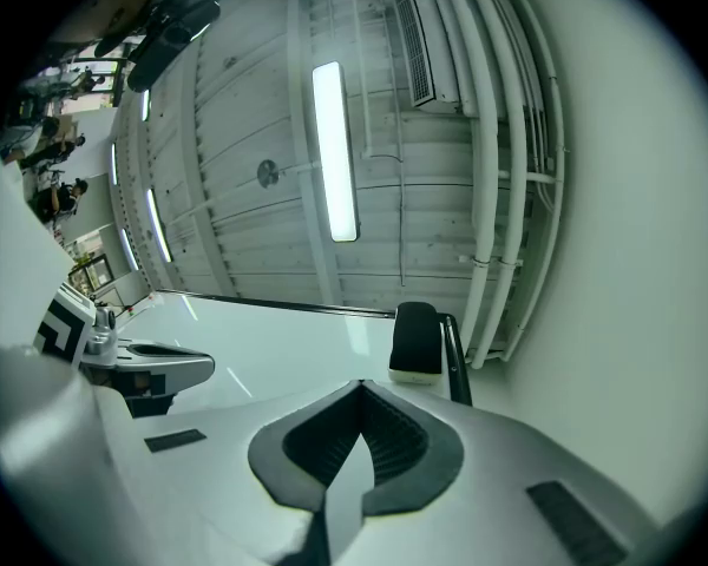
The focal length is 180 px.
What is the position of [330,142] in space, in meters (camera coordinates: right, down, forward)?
(-0.145, -0.841, 0.907)

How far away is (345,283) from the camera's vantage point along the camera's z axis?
1718mm

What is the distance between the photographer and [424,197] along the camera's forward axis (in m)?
1.169

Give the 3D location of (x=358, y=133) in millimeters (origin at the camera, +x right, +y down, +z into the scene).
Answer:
(16, -1014, 1011)

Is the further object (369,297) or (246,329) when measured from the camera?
(369,297)

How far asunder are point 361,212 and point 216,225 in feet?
6.283

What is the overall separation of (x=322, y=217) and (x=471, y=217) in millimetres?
1126

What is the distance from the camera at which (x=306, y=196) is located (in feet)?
4.023

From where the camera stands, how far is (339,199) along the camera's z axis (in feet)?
3.456

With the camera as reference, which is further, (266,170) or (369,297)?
(369,297)

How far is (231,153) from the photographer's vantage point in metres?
1.438

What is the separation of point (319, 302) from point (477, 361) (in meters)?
1.628

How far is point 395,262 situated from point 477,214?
0.743 meters

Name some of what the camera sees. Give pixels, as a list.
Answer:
- eraser (414, 337)

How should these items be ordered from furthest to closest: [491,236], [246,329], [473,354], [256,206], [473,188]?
[256,206], [473,354], [473,188], [491,236], [246,329]

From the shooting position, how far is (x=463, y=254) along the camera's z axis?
1.250 m

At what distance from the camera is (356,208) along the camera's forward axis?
3.536 ft

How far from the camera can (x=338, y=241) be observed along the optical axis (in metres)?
1.180
